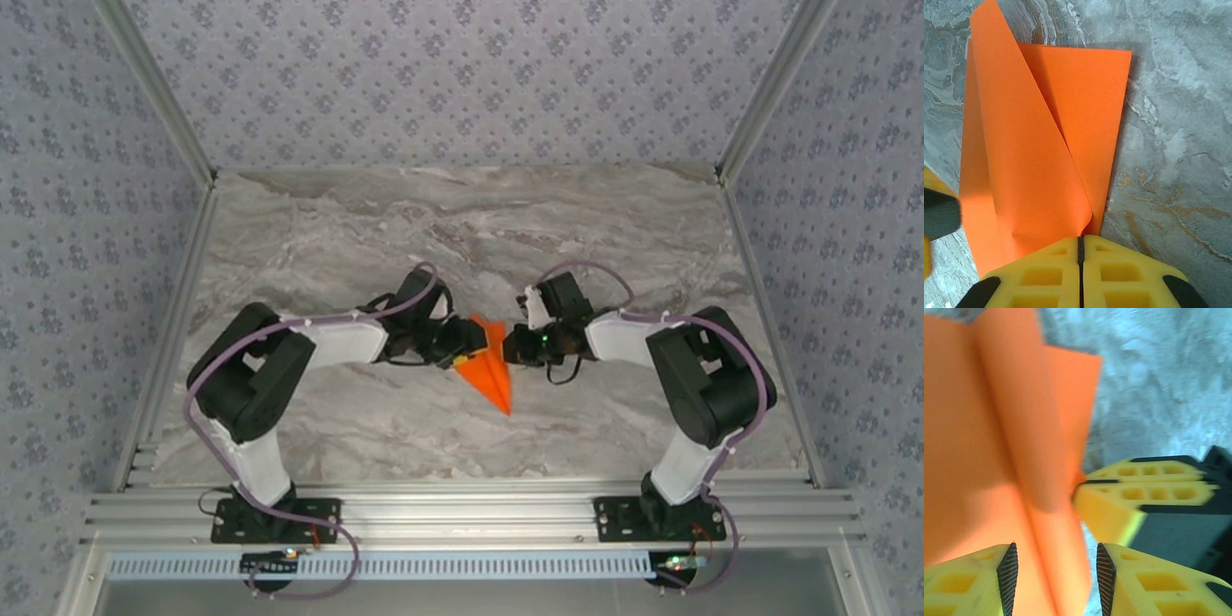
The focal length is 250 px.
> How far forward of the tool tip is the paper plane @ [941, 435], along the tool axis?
0.7 centimetres
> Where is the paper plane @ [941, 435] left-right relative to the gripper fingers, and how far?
3.7 centimetres to the left
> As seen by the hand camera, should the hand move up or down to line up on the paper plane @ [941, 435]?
up
